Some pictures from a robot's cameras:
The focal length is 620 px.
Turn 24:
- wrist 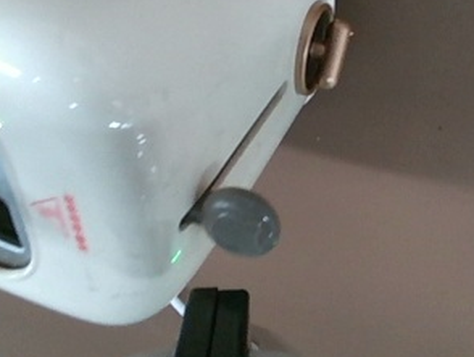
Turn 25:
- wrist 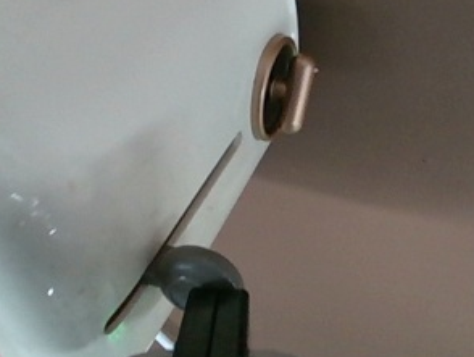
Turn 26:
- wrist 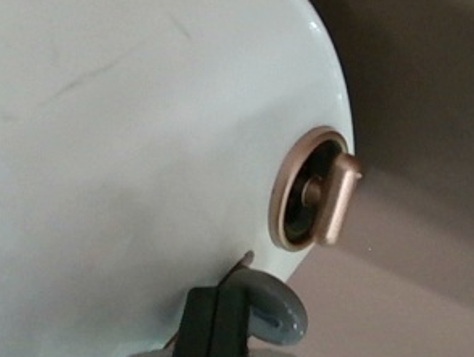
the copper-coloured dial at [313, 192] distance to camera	186 millimetres.
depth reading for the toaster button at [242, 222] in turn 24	182 millimetres.
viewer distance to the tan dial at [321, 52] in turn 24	251 millimetres.
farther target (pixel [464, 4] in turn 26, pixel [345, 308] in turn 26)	Pixel [345, 308] in turn 26.
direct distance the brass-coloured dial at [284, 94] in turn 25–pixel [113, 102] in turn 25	88 millimetres.
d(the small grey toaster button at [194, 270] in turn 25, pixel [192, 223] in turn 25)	29 millimetres.
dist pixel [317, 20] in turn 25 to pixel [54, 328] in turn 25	157 millimetres.
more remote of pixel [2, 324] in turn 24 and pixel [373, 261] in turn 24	Pixel [2, 324] in turn 24.
